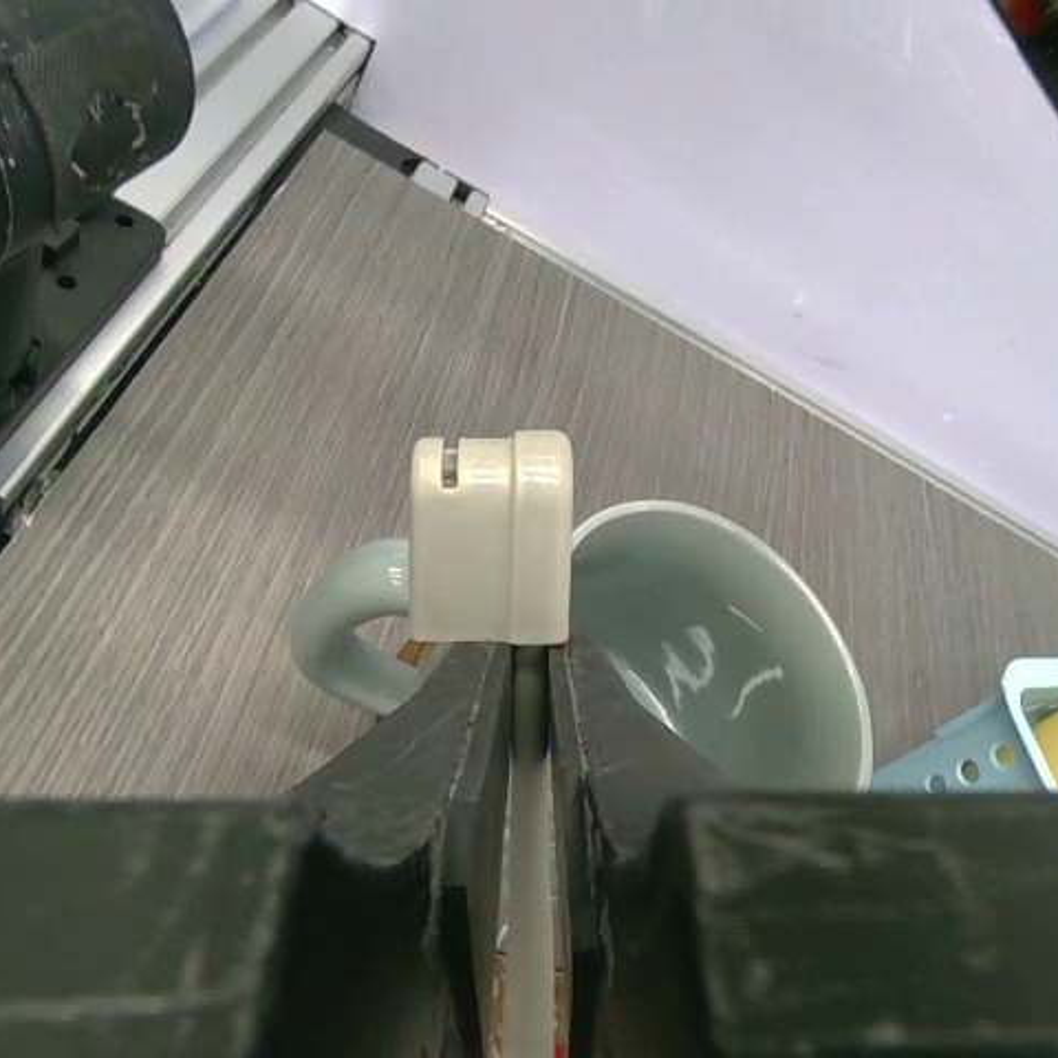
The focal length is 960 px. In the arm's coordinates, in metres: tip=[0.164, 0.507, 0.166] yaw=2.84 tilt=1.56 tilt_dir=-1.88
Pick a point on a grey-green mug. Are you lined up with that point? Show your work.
Grey-green mug: pixel (697, 607)
Spot straight below the gripper: (257, 901)
Error right in the picture ≈ 0.082 m
Error up in the picture ≈ 0.065 m
Picture right, in the arm's axes = (cos(yaw), sin(yaw)) = (cos(2.84), sin(2.84)) = (-0.955, 0.297)
Picture up, in the arm's axes = (-sin(yaw), cos(yaw)) = (-0.297, -0.955)
Move = error right × picture right + error up × picture up = 0.082 × (-0.955, 0.297) + 0.065 × (-0.297, -0.955) = (-0.098, -0.038) m
Target = tip + move = (0.164, 0.507) + (-0.098, -0.038) = (0.066, 0.469) m
Distance to move = √((-0.098)² + (-0.038)²) = 0.105 m
Lined up (within 0.02 m)? 0.105 ≥ 0.02, so no
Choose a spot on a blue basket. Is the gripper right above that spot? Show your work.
Blue basket: pixel (981, 759)
Spot straight below the gripper: (257, 901)
Error right in the picture ≈ 0.215 m
Error up in the picture ≈ 0.060 m
Picture right, in the arm's axes = (cos(yaw), sin(yaw)) = (cos(2.84), sin(2.84)) = (-0.955, 0.297)
Picture up, in the arm's axes = (-sin(yaw), cos(yaw)) = (-0.297, -0.955)
Move = error right × picture right + error up × picture up = 0.215 × (-0.955, 0.297) + 0.060 × (-0.297, -0.955) = (-0.223, 0.007) m
Target = tip + move = (0.164, 0.507) + (-0.223, 0.007) = (-0.059, 0.514) m
Distance to move = √((-0.223)² + 0.007²) = 0.223 m
Lined up (within 0.02 m)? 0.223 ≥ 0.02, so no
